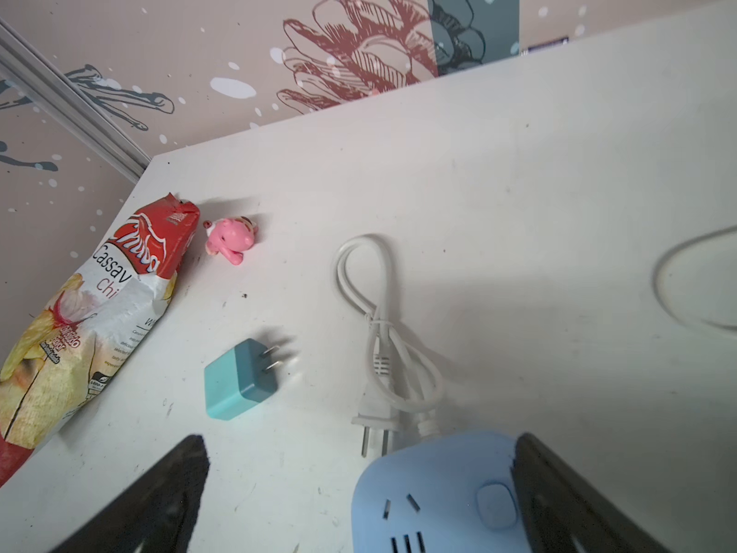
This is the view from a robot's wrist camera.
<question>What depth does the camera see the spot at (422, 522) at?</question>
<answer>roughly 15.0cm</answer>
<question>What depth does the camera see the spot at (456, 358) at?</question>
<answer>roughly 20.7cm</answer>
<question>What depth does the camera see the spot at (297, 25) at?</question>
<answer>roughly 35.9cm</answer>
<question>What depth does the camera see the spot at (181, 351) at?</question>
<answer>roughly 29.5cm</answer>
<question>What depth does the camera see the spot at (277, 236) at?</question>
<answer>roughly 32.3cm</answer>
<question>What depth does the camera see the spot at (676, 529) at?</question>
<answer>roughly 14.2cm</answer>
